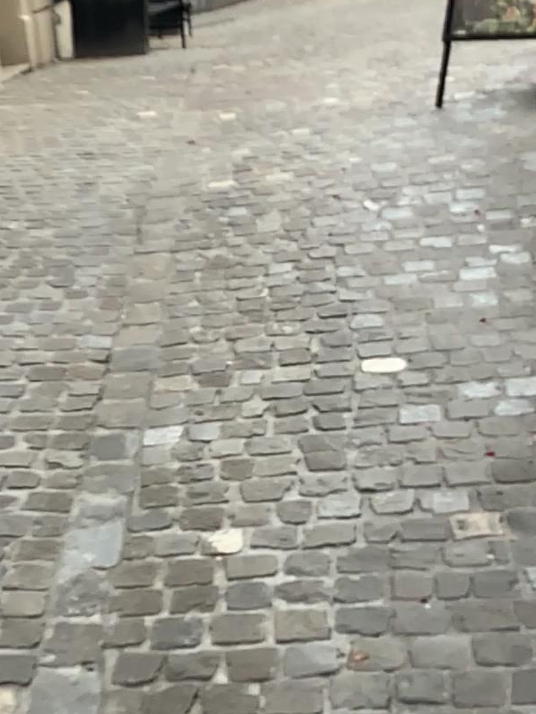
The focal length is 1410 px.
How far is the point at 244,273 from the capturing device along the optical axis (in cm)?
430

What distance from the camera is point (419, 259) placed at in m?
4.26

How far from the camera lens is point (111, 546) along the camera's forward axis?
2826 millimetres

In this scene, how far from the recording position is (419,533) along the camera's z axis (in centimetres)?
279

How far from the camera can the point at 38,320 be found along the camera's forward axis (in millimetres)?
4053

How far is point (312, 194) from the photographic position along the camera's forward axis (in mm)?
4992

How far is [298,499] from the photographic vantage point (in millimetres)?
2954

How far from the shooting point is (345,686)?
7.70 feet
